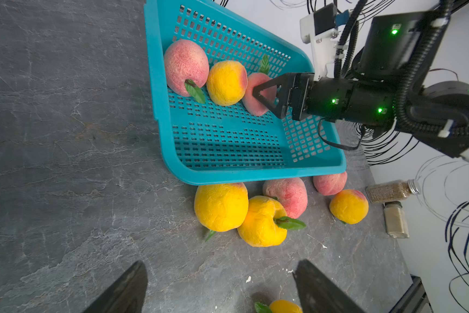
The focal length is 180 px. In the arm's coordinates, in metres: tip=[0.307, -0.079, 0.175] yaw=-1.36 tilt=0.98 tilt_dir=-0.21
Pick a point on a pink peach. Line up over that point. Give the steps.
Pink peach: pixel (185, 56)
Going straight down, the gripper lands at: (151, 256)
Offset right in the picture ≈ -0.003 m
Offset up in the picture ≈ 0.246 m
Picture right, in the arm's axes = (cos(yaw), sin(yaw)) = (cos(-1.36), sin(-1.36)) = (0.209, -0.978)
Picture up, in the arm's axes = (-sin(yaw), cos(yaw)) = (0.978, 0.209)
Move = offset right * picture right + offset up * picture up = -0.003 * (0.209, -0.978) + 0.246 * (0.978, 0.209) = (0.240, 0.054) m
New position = tip + move = (0.307, -0.079) + (0.240, 0.054) = (0.547, -0.025) m
Distance to move = sqrt(0.240^2 + 0.054^2) = 0.246 m
Lined up to begin with (within 0.02 m)? 0.246 >= 0.02, so no
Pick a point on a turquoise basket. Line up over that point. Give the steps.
Turquoise basket: pixel (221, 145)
Going straight down, the gripper lands at: (151, 256)
Offset right in the picture ≈ 0.100 m
Offset up in the picture ≈ 0.171 m
Picture right, in the arm's axes = (cos(yaw), sin(yaw)) = (cos(-1.36), sin(-1.36)) = (0.209, -0.978)
Picture up, in the arm's axes = (-sin(yaw), cos(yaw)) = (0.978, 0.209)
Move = offset right * picture right + offset up * picture up = 0.100 * (0.209, -0.978) + 0.171 * (0.978, 0.209) = (0.188, -0.062) m
New position = tip + move = (0.307, -0.079) + (0.188, -0.062) = (0.495, -0.141) m
Distance to move = sqrt(0.188^2 + (-0.062)^2) = 0.198 m
Lined up to begin with (within 0.02 m)? 0.198 >= 0.02, so no
